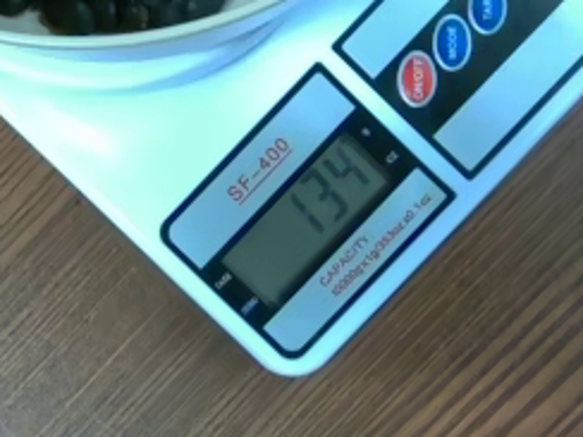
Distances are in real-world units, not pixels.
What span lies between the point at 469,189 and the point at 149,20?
0.104 metres

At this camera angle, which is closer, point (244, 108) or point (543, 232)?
point (244, 108)

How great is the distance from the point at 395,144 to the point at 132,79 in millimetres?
77

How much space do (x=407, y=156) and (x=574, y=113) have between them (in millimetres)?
60

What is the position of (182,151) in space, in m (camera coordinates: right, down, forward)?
(-0.032, -0.019, 0.221)

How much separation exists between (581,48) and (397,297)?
88 millimetres

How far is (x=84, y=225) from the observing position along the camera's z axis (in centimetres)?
24.1

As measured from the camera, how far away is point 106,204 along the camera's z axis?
8.60 inches

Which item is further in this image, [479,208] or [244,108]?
[479,208]

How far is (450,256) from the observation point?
9.92 inches

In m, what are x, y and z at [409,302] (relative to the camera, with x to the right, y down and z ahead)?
(0.035, 0.026, 0.250)

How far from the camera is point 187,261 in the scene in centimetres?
22.3

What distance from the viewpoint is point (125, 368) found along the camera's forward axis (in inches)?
9.40

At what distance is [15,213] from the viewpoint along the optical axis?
23.9 cm

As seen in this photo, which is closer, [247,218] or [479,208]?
[247,218]

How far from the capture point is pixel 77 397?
236mm

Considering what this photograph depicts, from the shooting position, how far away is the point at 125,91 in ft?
0.713
